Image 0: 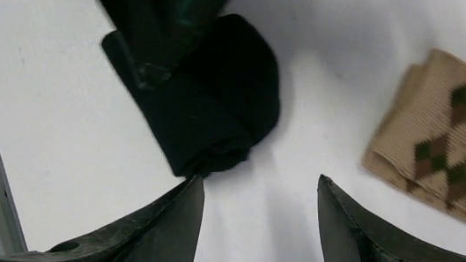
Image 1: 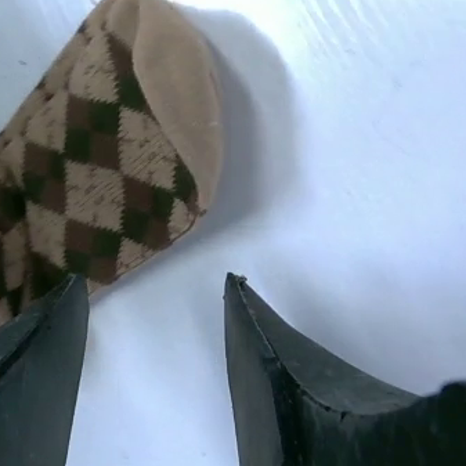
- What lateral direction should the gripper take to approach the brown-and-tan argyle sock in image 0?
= right
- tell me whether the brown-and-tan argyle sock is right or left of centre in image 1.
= left
